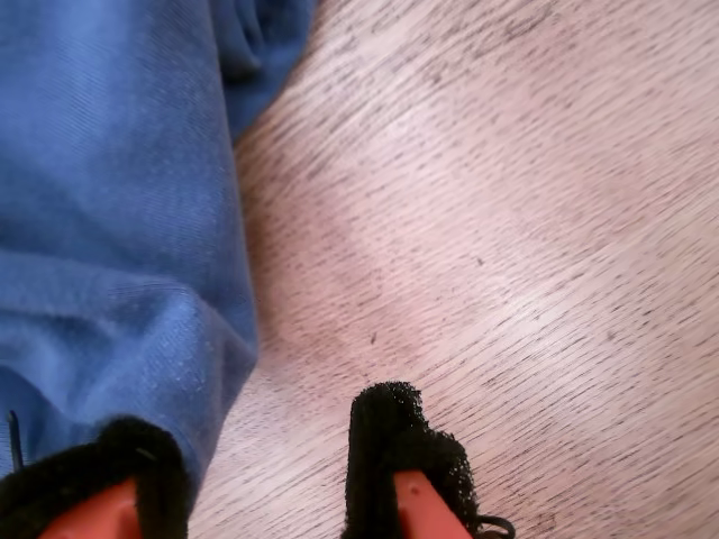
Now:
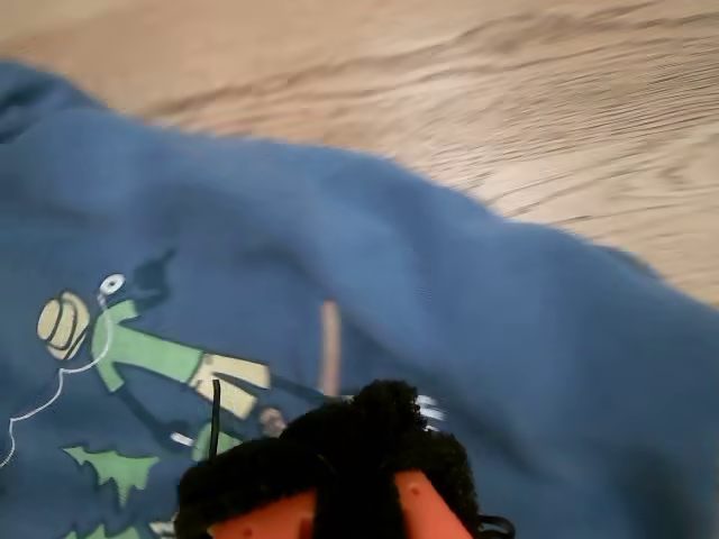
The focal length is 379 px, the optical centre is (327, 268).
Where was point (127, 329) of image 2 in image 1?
out of view
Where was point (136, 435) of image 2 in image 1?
out of view
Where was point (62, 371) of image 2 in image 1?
out of view
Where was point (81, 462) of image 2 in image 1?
out of view
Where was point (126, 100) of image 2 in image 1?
out of view
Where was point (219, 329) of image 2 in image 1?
out of view
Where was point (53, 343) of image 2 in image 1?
out of view
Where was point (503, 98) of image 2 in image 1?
out of view
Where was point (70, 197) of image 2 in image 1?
out of view
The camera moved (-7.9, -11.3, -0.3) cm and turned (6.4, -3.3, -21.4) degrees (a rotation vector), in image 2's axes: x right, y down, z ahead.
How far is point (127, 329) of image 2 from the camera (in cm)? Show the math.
Same point in image 1: out of view, so can't triangulate
Depth by eye ≈ 16.1 cm
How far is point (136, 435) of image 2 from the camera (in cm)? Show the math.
Same point in image 1: out of view, so can't triangulate
Depth by eye ≈ 14.9 cm
